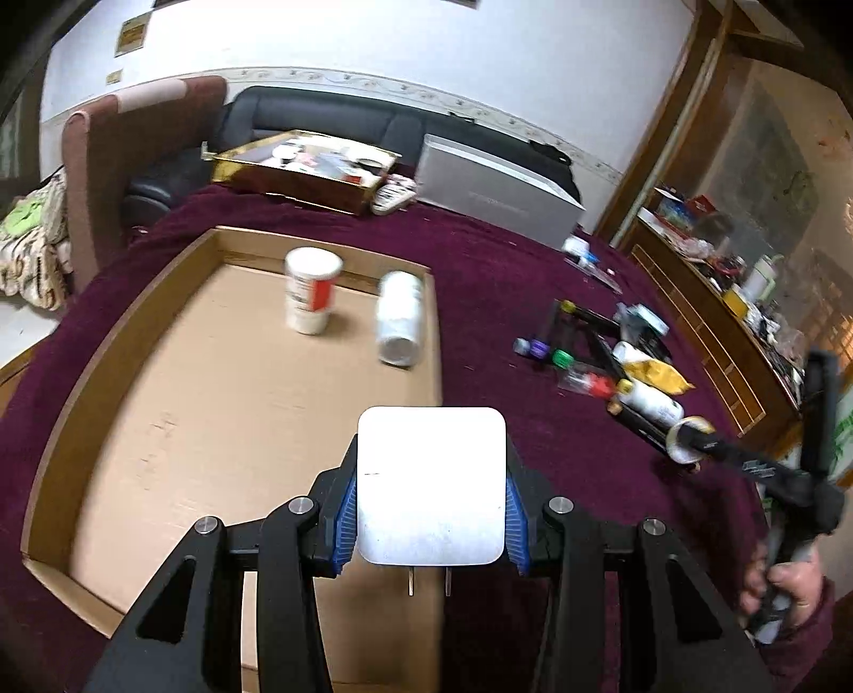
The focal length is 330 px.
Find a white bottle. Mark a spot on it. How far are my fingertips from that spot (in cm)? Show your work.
Where the fingertips would meet: at (428, 446), depth ≈ 13.1 cm
White bottle: at (400, 320), depth ≈ 22.7 cm
Forward = object depth - fingertip depth = 22.7 - 13.1 = 9.6 cm
Right of the fingertips ≈ -1.9 cm
Down from the fingertips ≈ -6.3 cm
Straight-line distance = √(forward² + right² + down²) = √(9.6² + (-1.9)² + (-6.3)²) = 11.6 cm
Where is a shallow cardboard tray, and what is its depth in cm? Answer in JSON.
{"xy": [160, 384], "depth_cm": 15.7}
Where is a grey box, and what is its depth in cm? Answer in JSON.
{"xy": [496, 187], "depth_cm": 46.2}
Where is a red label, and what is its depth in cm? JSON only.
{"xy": [316, 301], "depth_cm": 20.9}
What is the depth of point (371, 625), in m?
0.117
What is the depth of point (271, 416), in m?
0.176
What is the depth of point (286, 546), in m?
0.060
